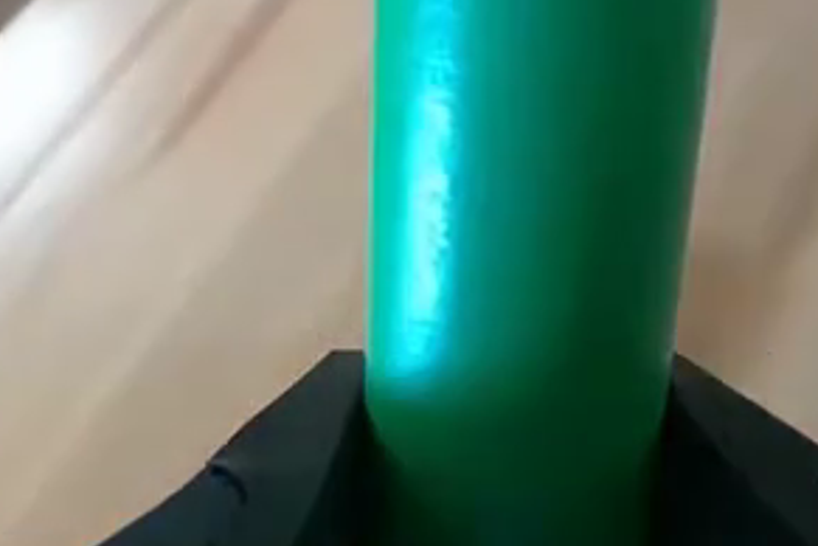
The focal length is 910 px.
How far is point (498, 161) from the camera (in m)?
0.074
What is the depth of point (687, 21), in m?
0.074
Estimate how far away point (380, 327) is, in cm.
8.4
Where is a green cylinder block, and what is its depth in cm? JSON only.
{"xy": [541, 49], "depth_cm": 7.1}
